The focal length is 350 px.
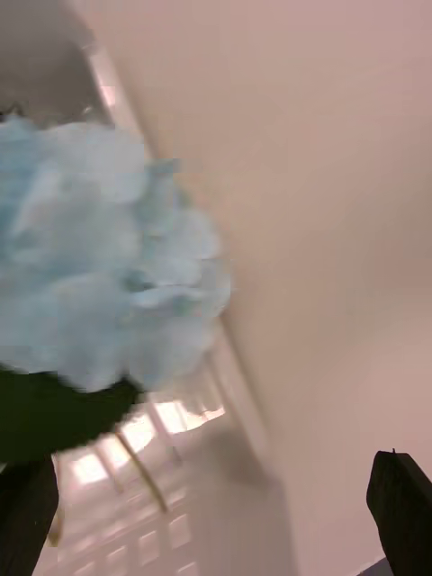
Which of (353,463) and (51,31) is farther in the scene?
(353,463)

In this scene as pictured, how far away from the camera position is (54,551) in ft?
0.886

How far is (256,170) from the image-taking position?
268mm

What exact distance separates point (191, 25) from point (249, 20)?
1.71 inches

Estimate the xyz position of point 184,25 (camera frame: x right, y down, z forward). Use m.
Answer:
(-0.020, -0.183, 0.243)

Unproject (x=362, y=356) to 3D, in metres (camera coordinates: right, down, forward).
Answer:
(0.131, 0.061, 0.312)

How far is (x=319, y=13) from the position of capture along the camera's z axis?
0.856ft

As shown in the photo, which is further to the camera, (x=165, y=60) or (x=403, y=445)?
(x=403, y=445)

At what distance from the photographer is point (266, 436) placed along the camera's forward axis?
304 millimetres

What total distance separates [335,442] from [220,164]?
10.35 inches

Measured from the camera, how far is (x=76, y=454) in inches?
10.44

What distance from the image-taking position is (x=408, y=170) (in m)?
0.294

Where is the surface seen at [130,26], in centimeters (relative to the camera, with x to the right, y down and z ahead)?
(-5.6, -17.8, 23.7)

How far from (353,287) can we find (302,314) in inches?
1.98

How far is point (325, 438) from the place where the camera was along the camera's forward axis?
1.042ft

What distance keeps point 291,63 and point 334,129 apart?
5.9 cm

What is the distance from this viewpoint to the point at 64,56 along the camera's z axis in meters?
0.231

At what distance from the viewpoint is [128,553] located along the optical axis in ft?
0.859

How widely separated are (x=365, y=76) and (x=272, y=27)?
0.083m

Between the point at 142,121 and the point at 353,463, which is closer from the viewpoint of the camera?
the point at 142,121

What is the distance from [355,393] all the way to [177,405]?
0.527ft
